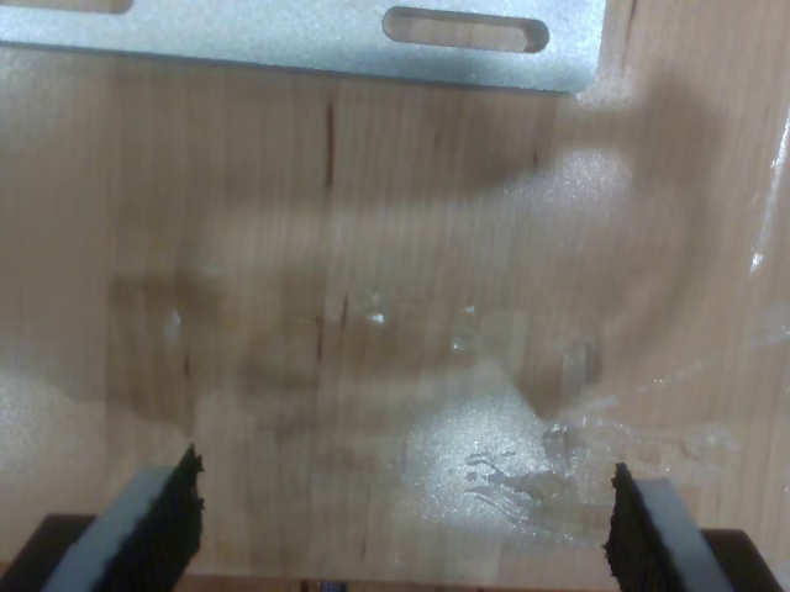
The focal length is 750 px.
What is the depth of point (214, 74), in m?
0.152
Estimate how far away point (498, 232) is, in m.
0.162
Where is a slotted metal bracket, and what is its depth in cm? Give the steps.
Pixel: (309, 43)
Edge pixels: (30, 46), (599, 46)
Apparent span = 599 − 30 = 569 px
Actual span ≈ 11.2 cm
Depth = focal length × actual span / apparent span = 750 × 11.2 / 569 = 14.8 cm
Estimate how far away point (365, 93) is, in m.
0.154
